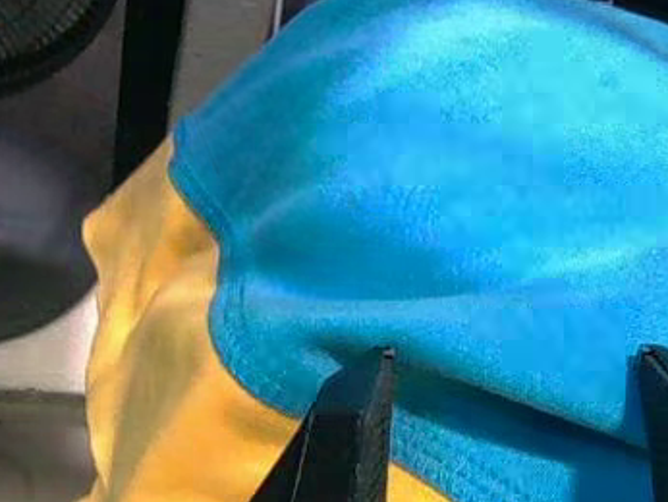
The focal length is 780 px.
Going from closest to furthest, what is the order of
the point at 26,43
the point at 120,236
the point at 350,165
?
1. the point at 350,165
2. the point at 120,236
3. the point at 26,43

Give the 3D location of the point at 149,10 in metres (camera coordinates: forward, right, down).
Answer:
(0.593, -0.132, -0.175)

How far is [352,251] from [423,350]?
0.078 feet

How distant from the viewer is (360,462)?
85 mm

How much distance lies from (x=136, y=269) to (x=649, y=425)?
150 millimetres

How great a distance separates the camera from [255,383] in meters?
0.130

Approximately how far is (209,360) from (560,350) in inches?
2.38

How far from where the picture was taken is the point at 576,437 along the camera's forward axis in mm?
116

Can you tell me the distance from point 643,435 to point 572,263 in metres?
0.031

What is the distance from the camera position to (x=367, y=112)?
151 millimetres

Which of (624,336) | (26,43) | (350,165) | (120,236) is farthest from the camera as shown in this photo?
(26,43)

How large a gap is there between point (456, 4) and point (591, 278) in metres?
0.070

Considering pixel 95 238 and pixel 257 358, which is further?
pixel 95 238

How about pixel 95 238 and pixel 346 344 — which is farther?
pixel 95 238

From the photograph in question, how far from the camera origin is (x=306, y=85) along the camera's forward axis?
0.165 meters

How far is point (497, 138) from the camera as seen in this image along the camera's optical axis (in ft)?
0.457

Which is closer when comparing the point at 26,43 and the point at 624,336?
the point at 624,336

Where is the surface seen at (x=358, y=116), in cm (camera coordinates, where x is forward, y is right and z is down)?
(15.1, 0.5, -2.6)

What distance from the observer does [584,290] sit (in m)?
0.114

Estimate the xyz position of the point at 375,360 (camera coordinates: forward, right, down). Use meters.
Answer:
(0.110, 0.006, 0.015)

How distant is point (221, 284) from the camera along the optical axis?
0.494 feet

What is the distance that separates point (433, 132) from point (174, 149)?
79mm

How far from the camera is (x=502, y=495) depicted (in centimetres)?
11.6
